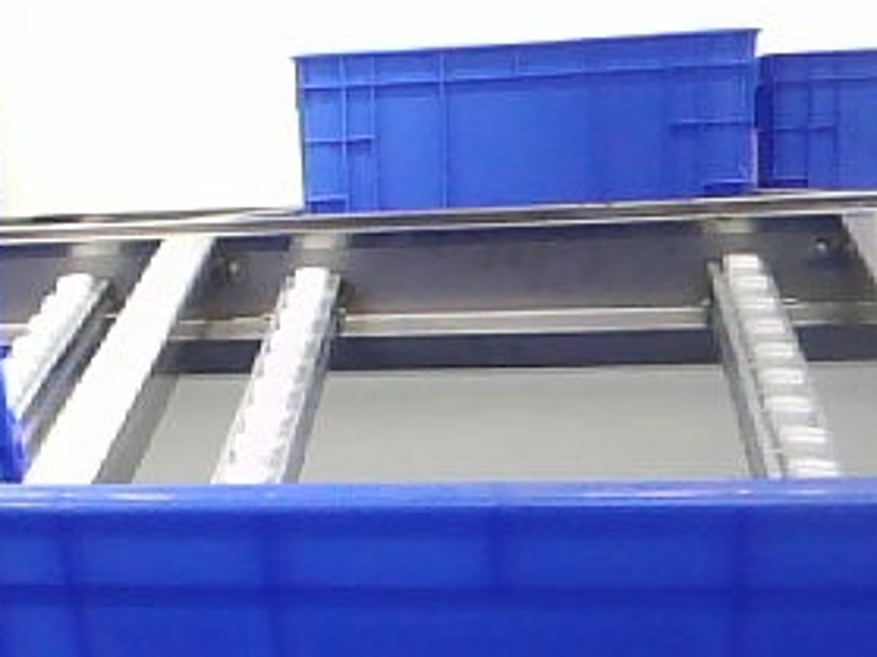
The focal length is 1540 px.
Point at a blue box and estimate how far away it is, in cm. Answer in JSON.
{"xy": [576, 121], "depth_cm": 146.9}
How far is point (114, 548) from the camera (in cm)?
48.1
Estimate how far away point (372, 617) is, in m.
0.478
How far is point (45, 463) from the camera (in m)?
0.830
